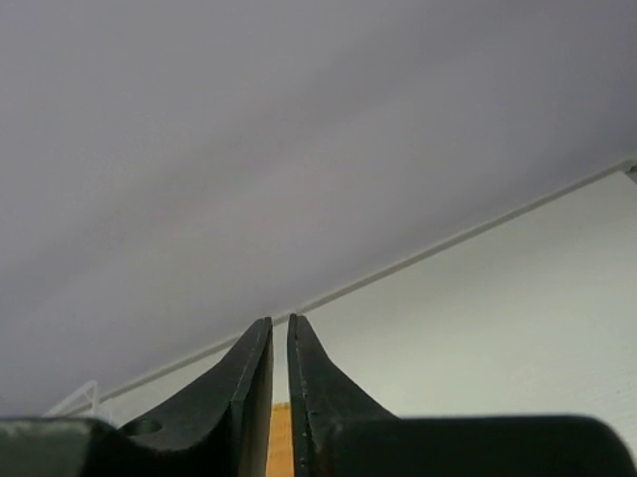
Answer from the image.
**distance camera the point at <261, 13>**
It's roughly 591 millimetres from the lens.

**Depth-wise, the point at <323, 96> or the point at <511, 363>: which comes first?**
It's the point at <511, 363>.

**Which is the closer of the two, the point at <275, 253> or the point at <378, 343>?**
The point at <378, 343>.

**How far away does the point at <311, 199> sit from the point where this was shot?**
It's about 718 millimetres away.

